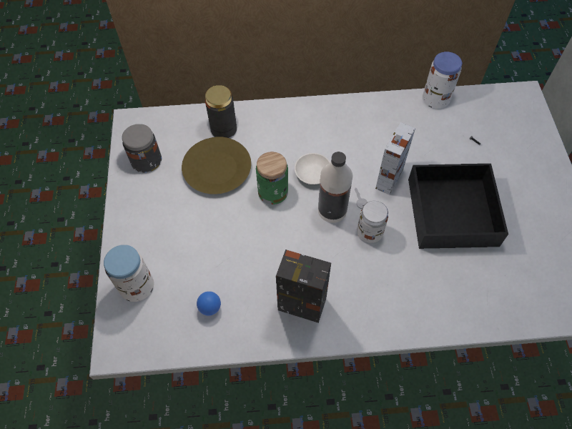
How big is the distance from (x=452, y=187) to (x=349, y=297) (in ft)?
1.27

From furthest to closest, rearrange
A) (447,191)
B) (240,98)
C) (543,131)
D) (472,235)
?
(240,98)
(543,131)
(447,191)
(472,235)

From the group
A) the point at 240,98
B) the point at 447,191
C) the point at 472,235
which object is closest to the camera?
the point at 472,235

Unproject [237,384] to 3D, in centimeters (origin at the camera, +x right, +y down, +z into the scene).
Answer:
(-17.0, 59.7, 199.4)

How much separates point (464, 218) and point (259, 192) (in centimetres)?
48.7

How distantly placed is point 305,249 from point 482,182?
0.47 m

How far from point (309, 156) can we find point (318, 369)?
92.7 cm

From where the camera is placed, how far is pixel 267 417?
193.8cm

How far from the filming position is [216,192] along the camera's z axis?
4.460ft

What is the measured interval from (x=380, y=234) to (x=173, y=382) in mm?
1091

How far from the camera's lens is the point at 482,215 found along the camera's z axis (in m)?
1.34

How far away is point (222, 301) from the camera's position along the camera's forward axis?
1.24m

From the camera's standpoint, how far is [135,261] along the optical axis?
3.739ft

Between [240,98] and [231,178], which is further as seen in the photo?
[240,98]

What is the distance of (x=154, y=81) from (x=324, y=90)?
0.57m

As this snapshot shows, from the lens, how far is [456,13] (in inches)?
66.93

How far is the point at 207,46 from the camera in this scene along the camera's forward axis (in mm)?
1732

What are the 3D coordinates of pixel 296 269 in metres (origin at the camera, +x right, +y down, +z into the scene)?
(0.020, 0.105, 1.074)

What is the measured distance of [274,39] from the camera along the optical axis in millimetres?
1729

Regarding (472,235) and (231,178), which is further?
(231,178)

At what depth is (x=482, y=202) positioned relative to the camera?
1.35 metres

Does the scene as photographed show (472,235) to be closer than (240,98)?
Yes

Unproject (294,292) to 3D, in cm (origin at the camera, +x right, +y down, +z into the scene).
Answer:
(1.7, 15.3, 110.9)
